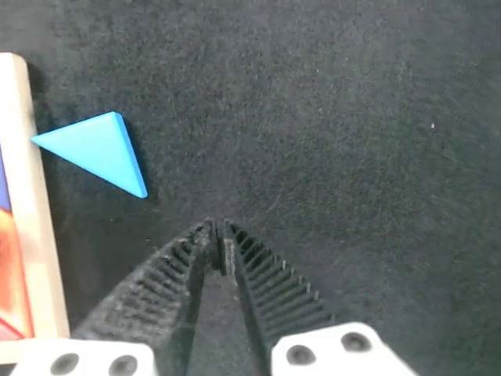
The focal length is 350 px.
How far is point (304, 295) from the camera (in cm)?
9.2
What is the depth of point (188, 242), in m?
0.11
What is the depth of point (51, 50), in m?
0.14
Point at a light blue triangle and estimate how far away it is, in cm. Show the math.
Location: (98, 149)
Opposite edges: (87, 171), (117, 112)
Size in the image = √((117 - 87)² + (171 - 112)²) = 66 px
Real size ≈ 2.5 cm
Depth = focal length · real size / size in the image = 350 · 2.5 / 66 = 13.3 cm
